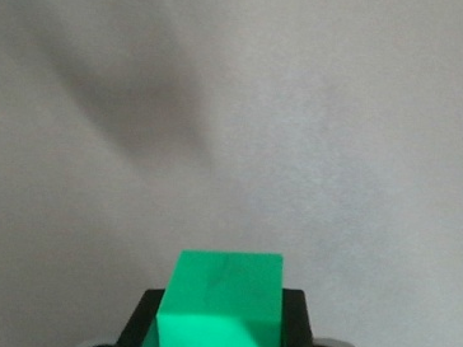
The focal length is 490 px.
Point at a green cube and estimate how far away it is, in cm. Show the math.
Location: (221, 331)
Edge pixels: (159, 330), (280, 333)
Apparent size = sqrt((280 - 159)**2 + (333 - 330)**2) = 121 px
Real size ~ 3.2 cm
Distance = focal length * real size / apparent size = 490 * 3.2 / 121 = 13.0 cm
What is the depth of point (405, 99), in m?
0.239
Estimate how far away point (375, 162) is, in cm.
25.0
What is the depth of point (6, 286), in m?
0.258
